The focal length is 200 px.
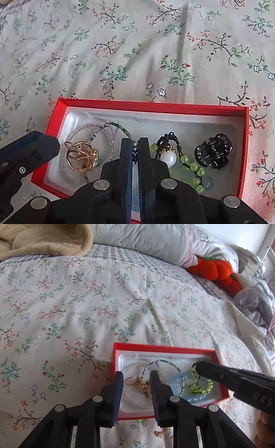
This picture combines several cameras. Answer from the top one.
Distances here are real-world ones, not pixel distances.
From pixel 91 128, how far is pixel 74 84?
106 mm

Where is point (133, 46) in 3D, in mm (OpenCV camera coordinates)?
(-5, -94, 281)

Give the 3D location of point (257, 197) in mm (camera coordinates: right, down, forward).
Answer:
(104, 77, 144)

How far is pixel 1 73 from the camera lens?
1.277ft

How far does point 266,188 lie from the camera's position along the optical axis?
14.3 centimetres

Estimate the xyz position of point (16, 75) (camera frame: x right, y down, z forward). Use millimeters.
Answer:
(-235, -65, 340)

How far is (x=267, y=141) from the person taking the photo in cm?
15.9

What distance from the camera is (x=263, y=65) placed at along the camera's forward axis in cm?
18.6

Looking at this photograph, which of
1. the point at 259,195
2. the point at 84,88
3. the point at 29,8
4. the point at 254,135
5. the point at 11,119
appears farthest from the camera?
the point at 29,8

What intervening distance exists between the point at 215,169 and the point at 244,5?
0.26 m

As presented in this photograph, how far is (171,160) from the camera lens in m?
0.13

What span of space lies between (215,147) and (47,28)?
18.04 inches

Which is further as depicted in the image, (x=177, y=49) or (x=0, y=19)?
(x=0, y=19)

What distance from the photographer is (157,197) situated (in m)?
0.08

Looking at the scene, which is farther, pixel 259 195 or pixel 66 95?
pixel 66 95

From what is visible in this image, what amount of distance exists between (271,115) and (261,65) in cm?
5.9

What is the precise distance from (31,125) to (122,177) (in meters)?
0.24

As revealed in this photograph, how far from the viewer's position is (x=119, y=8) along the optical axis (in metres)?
0.34

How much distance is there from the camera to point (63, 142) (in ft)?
0.66

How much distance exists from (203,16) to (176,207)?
27.3cm

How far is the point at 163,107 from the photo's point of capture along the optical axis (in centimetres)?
15.5

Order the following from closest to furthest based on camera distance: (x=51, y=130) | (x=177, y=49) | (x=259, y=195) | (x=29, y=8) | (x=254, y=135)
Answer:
(x=259, y=195) → (x=254, y=135) → (x=51, y=130) → (x=177, y=49) → (x=29, y=8)
